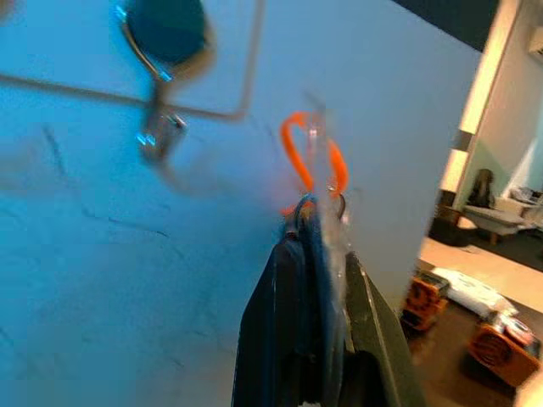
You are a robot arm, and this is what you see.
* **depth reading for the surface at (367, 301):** 7.5 cm
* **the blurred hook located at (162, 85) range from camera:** 9.9 cm
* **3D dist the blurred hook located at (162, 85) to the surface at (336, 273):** 7.1 cm
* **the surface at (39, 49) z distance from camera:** 8.2 cm
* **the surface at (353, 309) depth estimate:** 7.3 cm
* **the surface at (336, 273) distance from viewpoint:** 7.8 cm
